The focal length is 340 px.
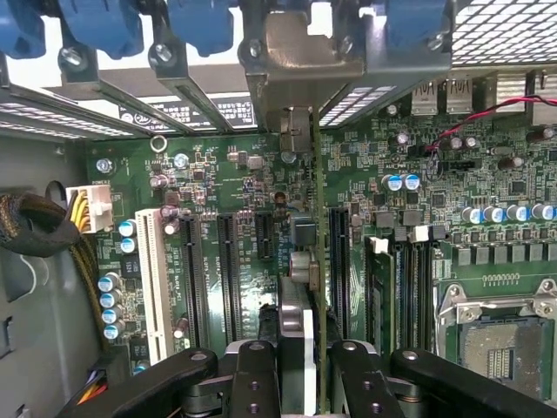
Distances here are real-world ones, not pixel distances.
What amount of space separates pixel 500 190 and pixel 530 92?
55 mm

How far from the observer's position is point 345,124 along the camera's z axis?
0.170 m

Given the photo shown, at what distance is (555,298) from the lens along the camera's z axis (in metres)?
0.198

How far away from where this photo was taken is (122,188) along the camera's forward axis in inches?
7.33

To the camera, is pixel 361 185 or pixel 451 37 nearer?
pixel 451 37

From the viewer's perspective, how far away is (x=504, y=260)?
19.1 centimetres

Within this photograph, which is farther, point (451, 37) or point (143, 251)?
point (143, 251)

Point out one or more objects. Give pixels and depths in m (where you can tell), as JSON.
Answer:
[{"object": "CPU socket", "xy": [497, 343], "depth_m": 0.201}, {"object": "green motherboard", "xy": [217, 165], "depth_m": 0.187}, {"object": "gpu", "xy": [298, 314]}]

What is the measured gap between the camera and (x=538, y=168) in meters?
0.192

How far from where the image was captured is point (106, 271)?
191 millimetres

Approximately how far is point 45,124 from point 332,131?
0.131 meters

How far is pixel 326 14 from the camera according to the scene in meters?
0.076

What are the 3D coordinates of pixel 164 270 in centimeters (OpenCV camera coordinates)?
(-6.2, 3.1, 18.7)

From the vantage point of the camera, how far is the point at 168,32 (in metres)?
0.074

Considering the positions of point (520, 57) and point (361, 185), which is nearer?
point (520, 57)

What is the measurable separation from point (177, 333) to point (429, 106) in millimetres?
178

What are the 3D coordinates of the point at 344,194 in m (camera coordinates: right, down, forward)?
(0.037, -0.010, 0.190)

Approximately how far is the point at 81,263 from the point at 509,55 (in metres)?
0.223
